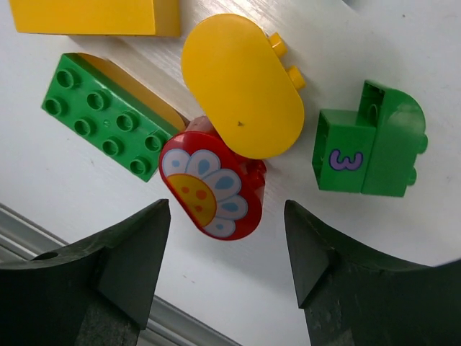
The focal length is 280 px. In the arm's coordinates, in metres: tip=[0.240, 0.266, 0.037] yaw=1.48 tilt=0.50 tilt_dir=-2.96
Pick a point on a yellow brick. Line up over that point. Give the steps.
Yellow brick: pixel (66, 17)
Where the gripper would land: (225, 207)
Error right in the image ≈ -0.062 m
Error up in the image ≈ 0.089 m
Image right, in the arm's axes = (cos(yaw), sin(yaw)) = (cos(1.48), sin(1.48)) = (0.091, 0.996)
Image up, in the arm's axes = (-sin(yaw), cos(yaw)) = (-0.996, 0.091)
Move = error right × image right + error up × image up = -0.062 × (0.091, 0.996) + 0.089 × (-0.996, 0.091) = (-0.094, -0.054) m
Target = tip + move = (0.240, 0.266) + (-0.094, -0.054) = (0.146, 0.212) m
Length of the move = √((-0.094)² + (-0.054)²) = 0.108 m
Lined up already (within 0.02 m)? 0.108 ≥ 0.02, so no
